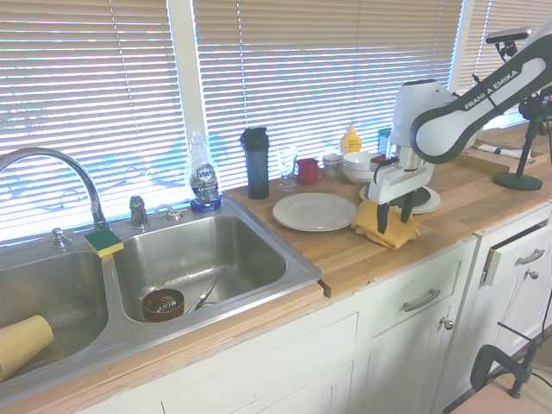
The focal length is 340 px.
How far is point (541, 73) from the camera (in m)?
0.50
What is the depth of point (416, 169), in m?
0.77
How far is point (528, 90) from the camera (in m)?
0.52
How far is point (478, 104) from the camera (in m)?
0.56
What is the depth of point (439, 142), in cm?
59.8
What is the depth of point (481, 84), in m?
0.55
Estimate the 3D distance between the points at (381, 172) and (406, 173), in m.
0.08
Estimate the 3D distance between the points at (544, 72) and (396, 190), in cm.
34.1
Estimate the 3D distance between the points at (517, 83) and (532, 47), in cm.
5.1
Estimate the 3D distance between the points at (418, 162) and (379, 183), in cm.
9.7
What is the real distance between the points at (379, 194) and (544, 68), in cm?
34.8
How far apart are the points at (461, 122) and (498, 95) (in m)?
0.06
